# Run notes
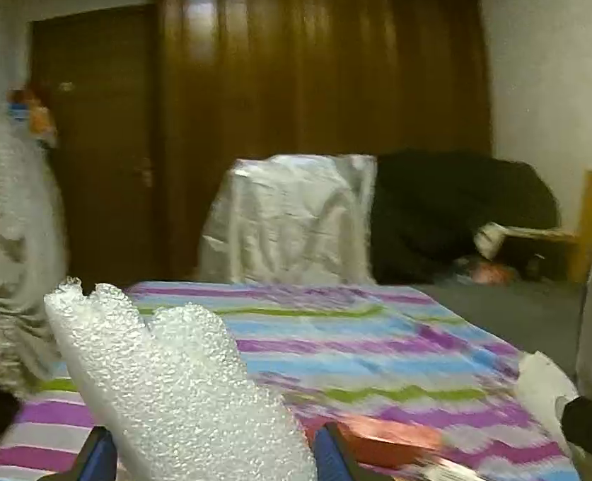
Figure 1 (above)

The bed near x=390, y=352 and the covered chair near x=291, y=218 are 99 cm apart.
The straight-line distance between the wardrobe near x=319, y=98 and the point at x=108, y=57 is 140 cm.
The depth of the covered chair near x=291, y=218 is 178 cm.
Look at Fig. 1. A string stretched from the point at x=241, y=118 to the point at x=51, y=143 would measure 119 cm.
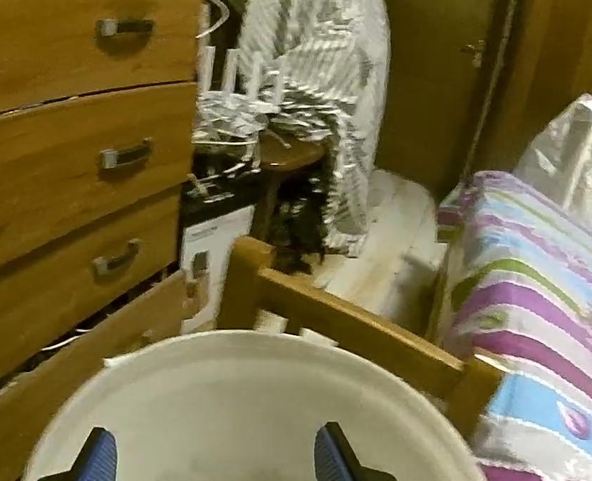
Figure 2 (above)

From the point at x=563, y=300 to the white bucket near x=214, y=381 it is 53 cm.
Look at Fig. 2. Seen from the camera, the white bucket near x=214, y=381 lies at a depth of 27 cm.
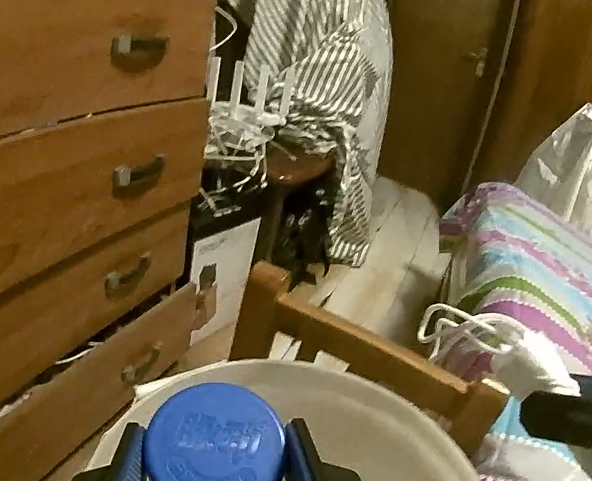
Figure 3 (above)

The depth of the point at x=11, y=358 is 48 cm.
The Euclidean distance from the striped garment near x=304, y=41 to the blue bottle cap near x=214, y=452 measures 131 cm.
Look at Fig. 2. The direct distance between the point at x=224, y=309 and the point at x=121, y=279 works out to 41 cm.
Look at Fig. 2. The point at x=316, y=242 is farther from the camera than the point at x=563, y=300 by 75 cm.
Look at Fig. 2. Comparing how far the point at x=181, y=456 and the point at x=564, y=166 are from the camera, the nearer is the point at x=181, y=456.
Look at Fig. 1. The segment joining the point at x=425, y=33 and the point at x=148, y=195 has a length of 202 cm.
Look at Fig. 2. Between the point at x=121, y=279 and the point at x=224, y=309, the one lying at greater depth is the point at x=121, y=279.
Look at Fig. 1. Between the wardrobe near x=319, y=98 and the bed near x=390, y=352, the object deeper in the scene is the wardrobe.
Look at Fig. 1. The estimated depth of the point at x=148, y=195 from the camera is 265 cm.
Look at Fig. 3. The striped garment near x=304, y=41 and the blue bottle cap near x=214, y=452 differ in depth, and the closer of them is the blue bottle cap.
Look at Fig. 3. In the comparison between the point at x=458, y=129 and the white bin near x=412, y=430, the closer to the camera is the white bin near x=412, y=430.
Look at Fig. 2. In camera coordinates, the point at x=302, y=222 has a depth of 122 cm.
